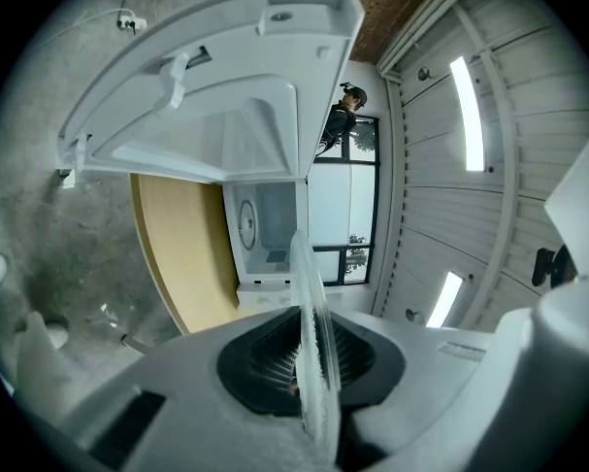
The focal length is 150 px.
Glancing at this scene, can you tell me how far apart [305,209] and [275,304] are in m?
0.32

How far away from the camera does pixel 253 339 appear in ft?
0.21

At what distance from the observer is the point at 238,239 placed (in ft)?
1.37

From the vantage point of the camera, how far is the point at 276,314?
0.299 feet

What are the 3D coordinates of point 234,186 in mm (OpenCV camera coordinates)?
(-165, -135, 377)

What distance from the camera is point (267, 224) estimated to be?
2.124 feet

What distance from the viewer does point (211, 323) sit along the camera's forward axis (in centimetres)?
31.6

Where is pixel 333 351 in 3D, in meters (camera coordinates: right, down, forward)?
(0.025, 0.074, 0.078)

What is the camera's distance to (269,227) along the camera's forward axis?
0.65 metres

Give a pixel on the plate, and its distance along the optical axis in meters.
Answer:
(311,330), 0.091 meters

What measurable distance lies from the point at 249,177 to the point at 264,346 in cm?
34.9

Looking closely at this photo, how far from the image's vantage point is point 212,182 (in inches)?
11.99

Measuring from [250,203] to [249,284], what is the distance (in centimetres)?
29.2

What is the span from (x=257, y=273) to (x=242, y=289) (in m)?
0.07

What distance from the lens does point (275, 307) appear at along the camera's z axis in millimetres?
456
